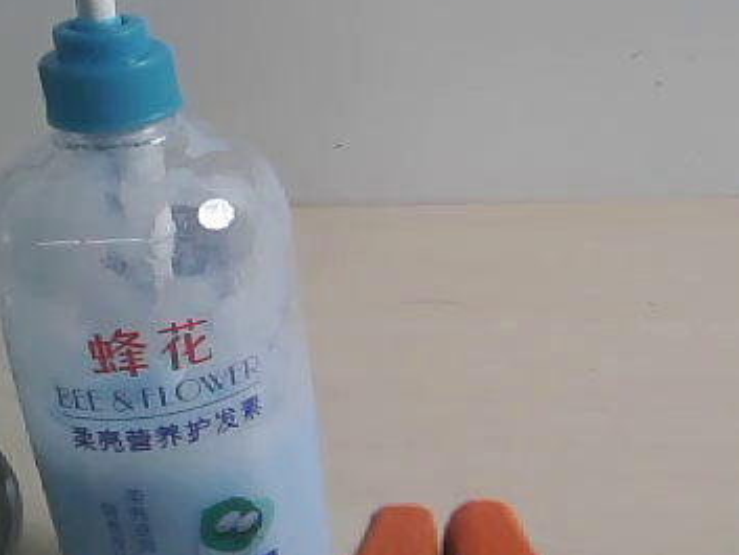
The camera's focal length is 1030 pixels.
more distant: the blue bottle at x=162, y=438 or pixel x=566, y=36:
Pixel x=566, y=36.
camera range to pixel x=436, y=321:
570 millimeters.
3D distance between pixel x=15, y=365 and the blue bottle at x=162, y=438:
46 millimeters.
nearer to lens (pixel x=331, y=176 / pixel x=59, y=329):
Pixel x=59, y=329.
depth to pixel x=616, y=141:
674 millimeters.
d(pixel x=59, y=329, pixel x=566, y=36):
451 millimeters.
